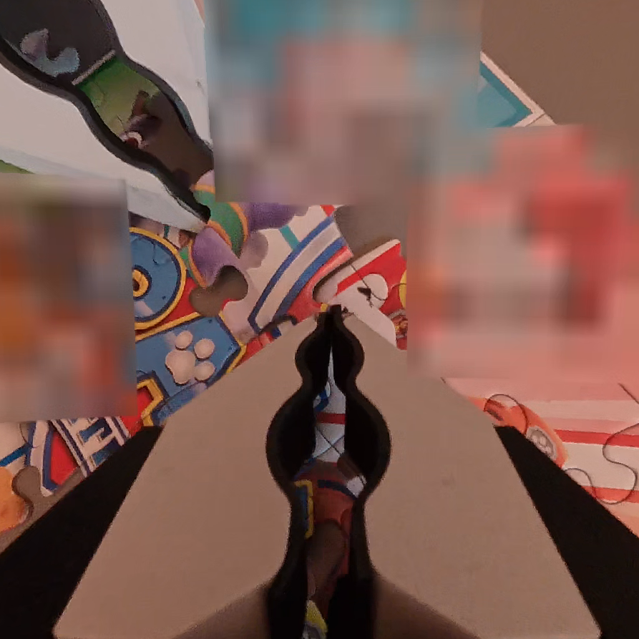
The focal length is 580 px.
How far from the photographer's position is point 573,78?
0.165m

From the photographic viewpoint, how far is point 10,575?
0.068 meters

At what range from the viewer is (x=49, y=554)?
0.231 feet

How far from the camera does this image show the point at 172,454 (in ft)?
0.287

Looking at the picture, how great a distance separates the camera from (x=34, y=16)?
0.729 ft
